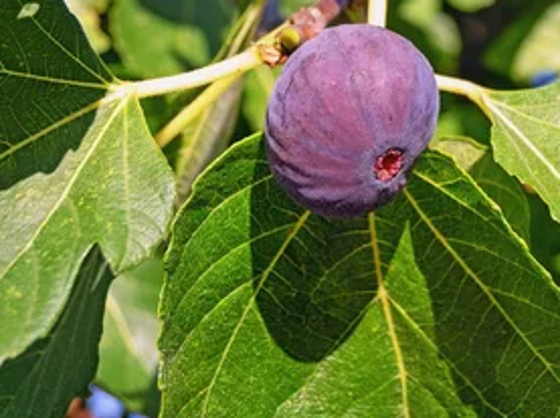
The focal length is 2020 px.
the depth at the ripe purple fig at pixel x=350, y=120, in inches? A rough figure will do.
19
Say whether the spot at x=37, y=93 is located less than 14 inches from the camera that shot this. (Y/N)
N
What's the range from the camera to the spot at x=237, y=194, in inches? A rough figure will do.
21
Using depth, how far is the spot at x=138, y=314 from the ripe purple fig at pixel x=350, y=120, in inches? A rough figure will do.
9
Of the spot at x=550, y=108 and the spot at x=138, y=314, which has the smaller depth?
spot at x=550, y=108
